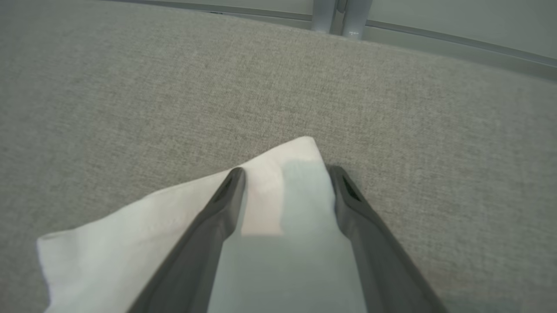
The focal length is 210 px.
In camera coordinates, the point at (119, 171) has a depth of 10.2 centimetres.
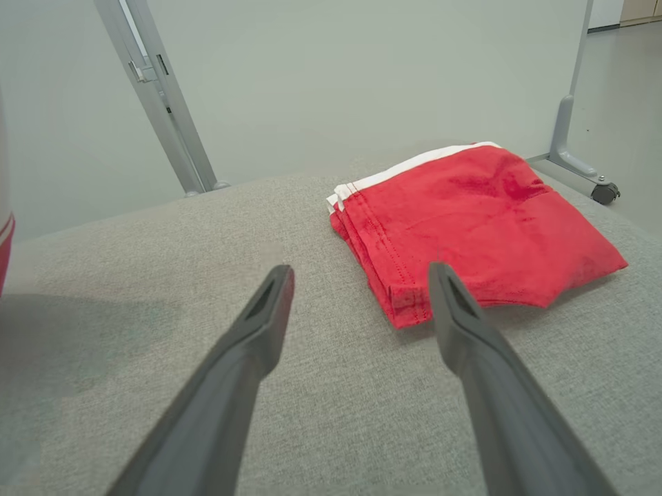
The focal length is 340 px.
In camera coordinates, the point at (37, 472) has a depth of 17.8 centimetres.
